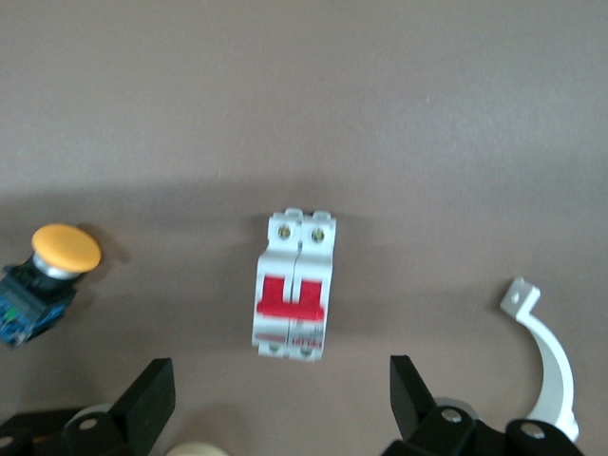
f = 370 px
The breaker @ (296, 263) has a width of 3.5 cm.
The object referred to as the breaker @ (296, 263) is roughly 8.8 cm long.
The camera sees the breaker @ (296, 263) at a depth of 18.5 cm.
